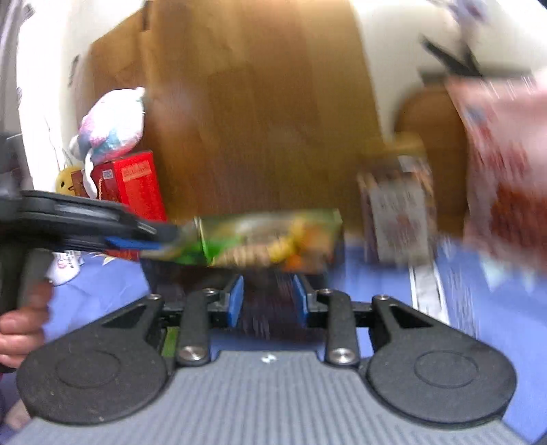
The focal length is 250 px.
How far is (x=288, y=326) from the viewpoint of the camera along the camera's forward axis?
203 millimetres

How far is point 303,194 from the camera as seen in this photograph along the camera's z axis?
0.41 m

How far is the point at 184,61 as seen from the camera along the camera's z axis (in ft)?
1.23

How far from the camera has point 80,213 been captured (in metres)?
0.13

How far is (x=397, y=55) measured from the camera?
274 mm

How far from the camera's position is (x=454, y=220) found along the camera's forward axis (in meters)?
0.30

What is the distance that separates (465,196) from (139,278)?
0.50m

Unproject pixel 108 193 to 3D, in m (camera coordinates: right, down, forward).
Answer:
(-0.291, -0.046, 0.399)

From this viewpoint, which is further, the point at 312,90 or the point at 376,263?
the point at 312,90

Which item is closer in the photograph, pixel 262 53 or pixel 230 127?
pixel 262 53

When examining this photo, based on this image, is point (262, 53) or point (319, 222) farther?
point (262, 53)

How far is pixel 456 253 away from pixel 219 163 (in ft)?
1.31

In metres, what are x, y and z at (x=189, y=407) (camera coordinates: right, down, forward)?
(-0.015, 0.037, 0.038)

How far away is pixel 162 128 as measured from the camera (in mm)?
449

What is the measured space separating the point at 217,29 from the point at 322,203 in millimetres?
346

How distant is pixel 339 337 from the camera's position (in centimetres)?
6.3

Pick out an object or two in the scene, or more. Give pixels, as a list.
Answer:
- box [270, 240]

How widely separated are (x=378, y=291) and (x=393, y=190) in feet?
0.37
